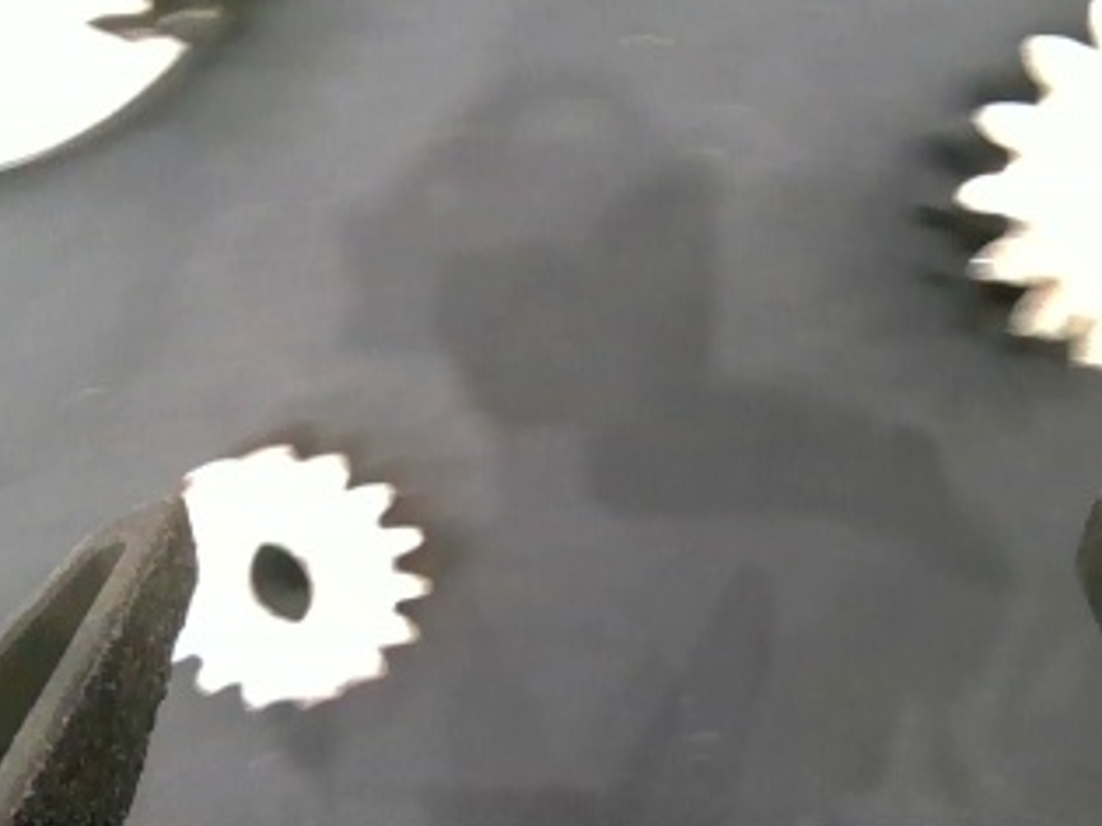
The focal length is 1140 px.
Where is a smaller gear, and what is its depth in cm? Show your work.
Location: (295, 621)
Edges: (298, 703), (309, 458)
Span in pixels = √((309 − 298)² + (703 − 458)²) = 245 px
Actual span ≈ 4.0 cm
Distance from the camera = focal length × actual span ÷ span in pixels = 1140 × 4.0 ÷ 245 = 18.6 cm
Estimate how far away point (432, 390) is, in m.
0.191
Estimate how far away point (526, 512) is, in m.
0.197
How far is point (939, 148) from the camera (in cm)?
17.8
